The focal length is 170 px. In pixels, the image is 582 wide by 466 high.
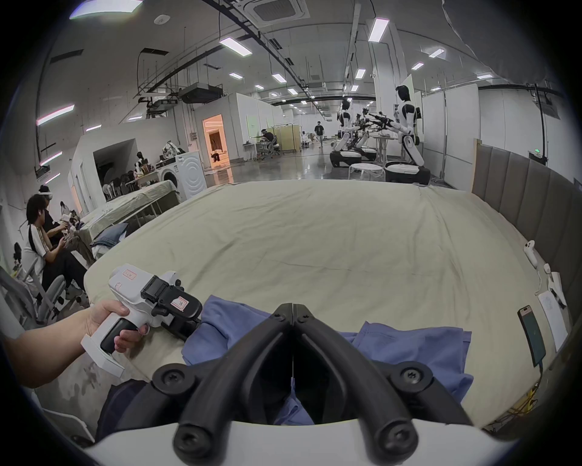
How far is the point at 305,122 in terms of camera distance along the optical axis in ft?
21.82

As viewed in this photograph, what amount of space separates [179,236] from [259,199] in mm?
398

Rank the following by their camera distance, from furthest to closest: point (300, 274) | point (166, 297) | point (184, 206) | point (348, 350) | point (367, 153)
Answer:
1. point (367, 153)
2. point (184, 206)
3. point (300, 274)
4. point (166, 297)
5. point (348, 350)

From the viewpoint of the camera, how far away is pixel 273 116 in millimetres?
6697

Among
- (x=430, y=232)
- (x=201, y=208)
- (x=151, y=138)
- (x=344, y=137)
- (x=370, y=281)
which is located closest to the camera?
(x=370, y=281)

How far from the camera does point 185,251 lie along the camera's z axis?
1.558 ft

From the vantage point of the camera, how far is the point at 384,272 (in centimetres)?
32.7

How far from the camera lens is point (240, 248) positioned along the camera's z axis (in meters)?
0.46

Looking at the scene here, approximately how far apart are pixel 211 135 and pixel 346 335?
8.88 meters

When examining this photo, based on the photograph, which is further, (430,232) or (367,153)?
(367,153)

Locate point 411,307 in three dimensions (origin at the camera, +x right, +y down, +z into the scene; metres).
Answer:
(0.215, 0.133, 0.241)

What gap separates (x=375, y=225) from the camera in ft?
1.62

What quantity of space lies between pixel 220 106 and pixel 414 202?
8.13 m

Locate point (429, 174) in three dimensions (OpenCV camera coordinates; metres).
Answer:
(2.015, -0.850, 1.891)

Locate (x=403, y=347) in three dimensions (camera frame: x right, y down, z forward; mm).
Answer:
(158, 160, 172)

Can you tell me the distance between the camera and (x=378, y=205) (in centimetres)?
62.4

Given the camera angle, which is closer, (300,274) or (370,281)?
(370,281)

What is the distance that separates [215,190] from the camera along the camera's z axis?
1127mm

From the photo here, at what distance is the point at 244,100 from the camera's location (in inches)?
233.54

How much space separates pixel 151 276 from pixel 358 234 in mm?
497

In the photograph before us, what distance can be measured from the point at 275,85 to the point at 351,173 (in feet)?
25.52

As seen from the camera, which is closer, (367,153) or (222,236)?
(222,236)

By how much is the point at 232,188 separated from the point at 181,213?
402 millimetres
